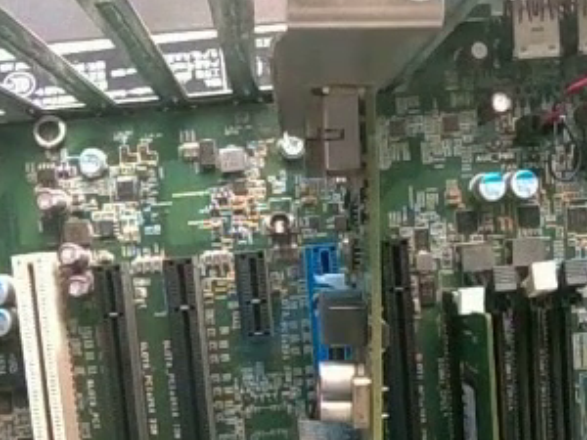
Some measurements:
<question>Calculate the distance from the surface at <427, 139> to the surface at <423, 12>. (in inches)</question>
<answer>About 4.2in</answer>
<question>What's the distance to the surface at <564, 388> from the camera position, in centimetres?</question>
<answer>About 22.8cm</answer>
